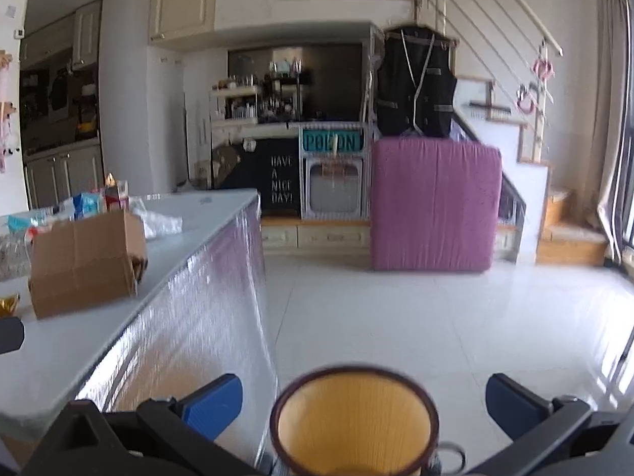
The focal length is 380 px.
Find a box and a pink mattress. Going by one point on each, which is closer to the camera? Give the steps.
Box: pixel (90, 262), depth ~ 30.1 cm
Pink mattress: pixel (436, 191), depth ~ 204.8 cm
Comparison: 30.1 < 204.8
Closer: box
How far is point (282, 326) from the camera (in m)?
1.699
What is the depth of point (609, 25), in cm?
197.3
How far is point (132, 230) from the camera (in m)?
0.336
